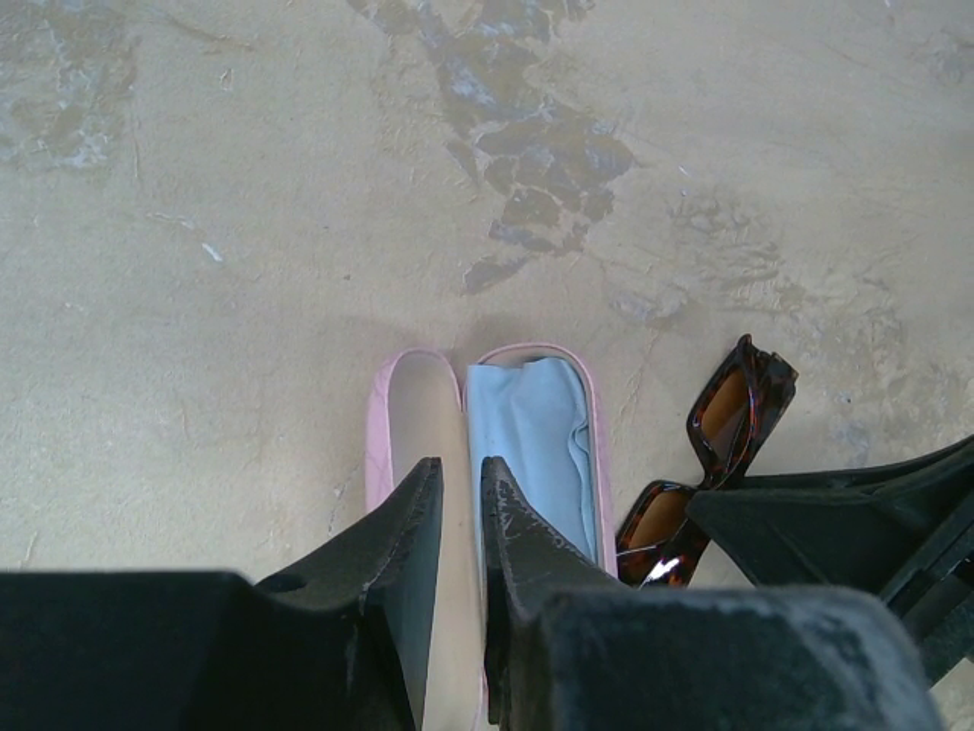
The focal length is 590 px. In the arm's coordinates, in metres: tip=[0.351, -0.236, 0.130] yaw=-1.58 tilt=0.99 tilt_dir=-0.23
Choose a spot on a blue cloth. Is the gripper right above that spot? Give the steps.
Blue cloth: pixel (525, 442)
Going straight down, the gripper lands at: (389, 459)
Offset right in the picture ≈ 0.054 m
Offset up in the picture ≈ 0.007 m
Picture right, in the arm's axes = (cos(yaw), sin(yaw)) = (cos(-1.58), sin(-1.58)) = (-0.009, -1.000)
Picture up, in the arm's axes = (-sin(yaw), cos(yaw)) = (1.000, -0.009)
Move = offset right × picture right + offset up × picture up = 0.054 × (-0.009, -1.000) + 0.007 × (1.000, -0.009) = (0.007, -0.054) m
New position = tip + move = (0.351, -0.236) + (0.007, -0.054) = (0.358, -0.290) m
Length of the move = √(0.007² + (-0.054)²) = 0.054 m
Lined up (within 0.02 m)? 0.054 ≥ 0.02, so no
